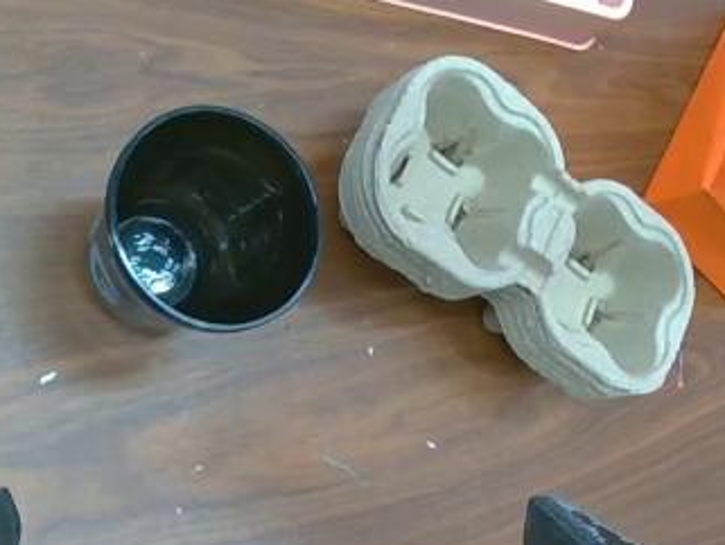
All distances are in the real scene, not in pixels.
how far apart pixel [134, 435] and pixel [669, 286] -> It's about 30.9 centimetres.
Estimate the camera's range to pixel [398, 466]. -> Pixel [398, 466] sits about 48.0 centimetres away.
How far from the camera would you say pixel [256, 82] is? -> 47.7 centimetres from the camera.
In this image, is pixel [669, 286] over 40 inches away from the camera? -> nope
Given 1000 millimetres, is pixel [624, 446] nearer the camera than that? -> yep
